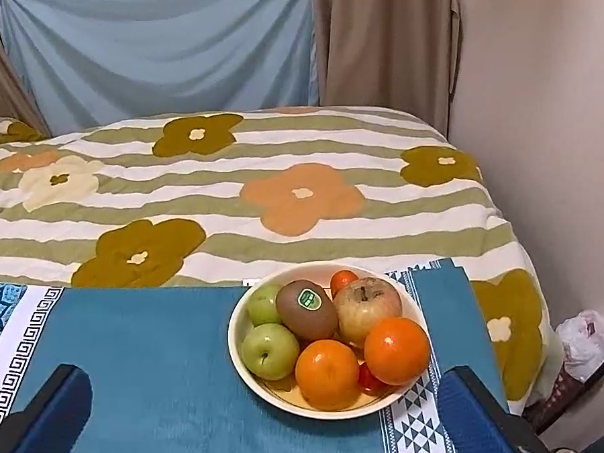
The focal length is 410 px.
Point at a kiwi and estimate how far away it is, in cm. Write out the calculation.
Pixel: (306, 311)
Opposite edges: (294, 280), (318, 339)
Apparent span = √((318 - 294)² + (339 - 280)²) = 64 px
Physical span ≈ 6.0 cm
Depth = focal length · physical span / apparent span = 410 · 6.0 / 64 = 38.4 cm
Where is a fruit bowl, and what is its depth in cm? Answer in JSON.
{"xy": [254, 386], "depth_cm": 35.7}
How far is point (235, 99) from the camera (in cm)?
161.9
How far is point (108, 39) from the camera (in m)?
1.414
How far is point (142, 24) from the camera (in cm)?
139.2
